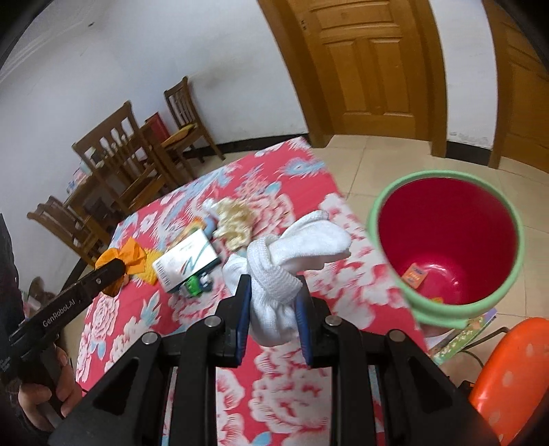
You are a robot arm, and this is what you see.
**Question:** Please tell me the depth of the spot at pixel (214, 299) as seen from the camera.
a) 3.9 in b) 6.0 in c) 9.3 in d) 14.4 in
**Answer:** c

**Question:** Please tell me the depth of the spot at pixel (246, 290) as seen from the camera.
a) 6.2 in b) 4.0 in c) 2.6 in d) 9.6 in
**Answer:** b

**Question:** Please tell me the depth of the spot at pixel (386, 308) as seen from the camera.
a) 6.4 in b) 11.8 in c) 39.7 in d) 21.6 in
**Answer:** a

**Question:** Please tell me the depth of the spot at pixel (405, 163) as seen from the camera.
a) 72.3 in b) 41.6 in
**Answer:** b

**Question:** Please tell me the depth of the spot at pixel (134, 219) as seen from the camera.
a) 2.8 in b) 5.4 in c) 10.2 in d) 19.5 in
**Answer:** d

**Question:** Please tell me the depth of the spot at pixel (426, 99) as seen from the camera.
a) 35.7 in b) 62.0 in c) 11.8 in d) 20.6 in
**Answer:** a

